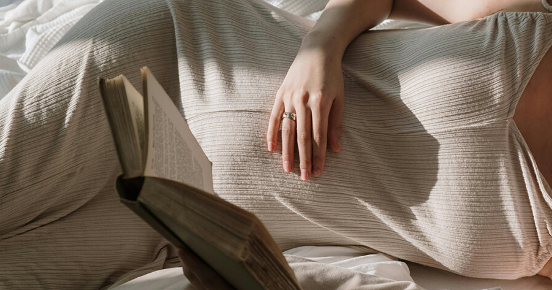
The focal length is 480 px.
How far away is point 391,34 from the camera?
86cm

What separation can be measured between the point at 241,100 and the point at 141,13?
0.21 metres

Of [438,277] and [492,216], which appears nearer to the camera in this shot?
[492,216]

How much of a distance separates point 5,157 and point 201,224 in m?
0.45

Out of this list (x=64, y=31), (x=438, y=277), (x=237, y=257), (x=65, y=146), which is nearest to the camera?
(x=237, y=257)

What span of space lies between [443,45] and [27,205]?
0.65 meters

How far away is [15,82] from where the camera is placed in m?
1.07

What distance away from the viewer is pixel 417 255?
2.61ft

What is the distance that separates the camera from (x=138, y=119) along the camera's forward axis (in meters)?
0.37

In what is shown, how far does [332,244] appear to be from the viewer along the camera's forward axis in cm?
84

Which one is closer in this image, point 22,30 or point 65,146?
point 65,146

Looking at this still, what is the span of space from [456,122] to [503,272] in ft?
0.85

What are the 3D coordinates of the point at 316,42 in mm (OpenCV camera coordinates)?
(65, -165, 781)

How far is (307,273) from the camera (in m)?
0.60

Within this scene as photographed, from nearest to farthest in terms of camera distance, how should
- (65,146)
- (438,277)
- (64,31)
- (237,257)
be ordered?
1. (237,257)
2. (65,146)
3. (438,277)
4. (64,31)

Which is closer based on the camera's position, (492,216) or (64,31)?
(492,216)

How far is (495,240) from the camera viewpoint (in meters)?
0.71

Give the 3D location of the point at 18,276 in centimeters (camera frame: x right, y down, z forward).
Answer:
(-35, 18, 68)

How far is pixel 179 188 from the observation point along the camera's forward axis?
0.31m

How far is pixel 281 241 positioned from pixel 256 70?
0.97ft

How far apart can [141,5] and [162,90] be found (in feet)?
1.34

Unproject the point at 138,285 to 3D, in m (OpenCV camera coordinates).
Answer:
(-0.18, 0.18, 0.64)

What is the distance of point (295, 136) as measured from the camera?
729 millimetres
